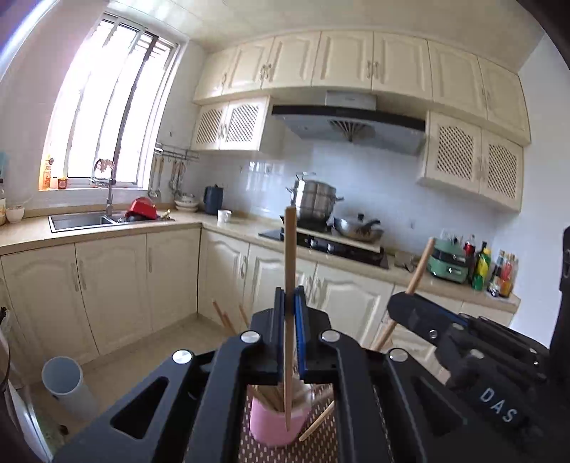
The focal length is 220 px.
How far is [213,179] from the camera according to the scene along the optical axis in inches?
85.54

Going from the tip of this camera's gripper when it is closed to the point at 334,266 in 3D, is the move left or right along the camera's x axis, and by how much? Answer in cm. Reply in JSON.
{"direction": "right", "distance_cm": 24.8}

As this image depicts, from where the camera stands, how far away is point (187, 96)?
165.1cm

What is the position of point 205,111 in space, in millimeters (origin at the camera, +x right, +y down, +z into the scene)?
(-808, -1257, 1804)

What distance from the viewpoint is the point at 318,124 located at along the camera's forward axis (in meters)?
1.36

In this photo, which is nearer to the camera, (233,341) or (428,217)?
(233,341)

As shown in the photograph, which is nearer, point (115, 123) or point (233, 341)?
point (233, 341)

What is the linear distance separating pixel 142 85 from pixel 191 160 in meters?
0.98

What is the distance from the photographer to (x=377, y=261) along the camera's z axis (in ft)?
3.96

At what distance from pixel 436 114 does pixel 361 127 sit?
605 mm

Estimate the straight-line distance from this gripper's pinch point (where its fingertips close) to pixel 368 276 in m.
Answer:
1.05

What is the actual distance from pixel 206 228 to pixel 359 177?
124.2 centimetres

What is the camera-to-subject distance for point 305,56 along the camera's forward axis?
120.0 cm

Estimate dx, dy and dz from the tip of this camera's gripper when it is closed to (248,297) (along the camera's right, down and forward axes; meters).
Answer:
(-0.261, 0.363, 1.295)

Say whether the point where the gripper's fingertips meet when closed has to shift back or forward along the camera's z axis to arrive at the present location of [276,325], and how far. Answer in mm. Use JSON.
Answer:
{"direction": "back", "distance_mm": 43}

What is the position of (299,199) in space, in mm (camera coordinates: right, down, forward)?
(79, -251, 1396)

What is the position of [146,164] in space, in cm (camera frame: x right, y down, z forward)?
(-127.7, -67.2, 160.7)

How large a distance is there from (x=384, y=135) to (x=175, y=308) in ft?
6.45

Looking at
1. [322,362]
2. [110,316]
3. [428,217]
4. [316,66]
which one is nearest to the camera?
[322,362]

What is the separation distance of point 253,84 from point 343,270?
150.9cm

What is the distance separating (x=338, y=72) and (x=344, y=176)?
831mm

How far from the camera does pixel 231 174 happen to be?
81.76 inches

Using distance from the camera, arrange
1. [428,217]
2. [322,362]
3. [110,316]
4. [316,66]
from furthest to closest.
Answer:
1. [428,217]
2. [316,66]
3. [110,316]
4. [322,362]

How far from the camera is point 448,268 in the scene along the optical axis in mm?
1061

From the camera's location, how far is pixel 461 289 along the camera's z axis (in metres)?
0.99

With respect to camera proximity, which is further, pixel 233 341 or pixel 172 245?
pixel 172 245

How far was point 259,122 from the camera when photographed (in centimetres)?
155.7
